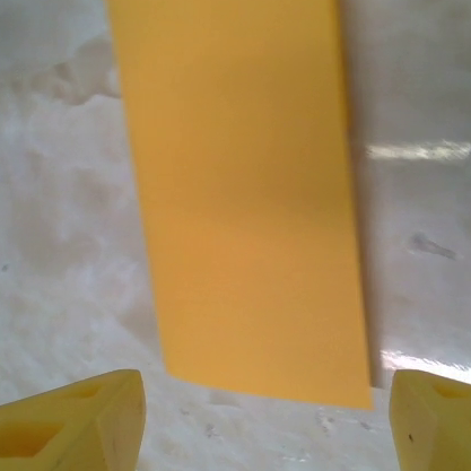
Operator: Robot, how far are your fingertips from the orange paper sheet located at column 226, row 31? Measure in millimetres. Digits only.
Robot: 125
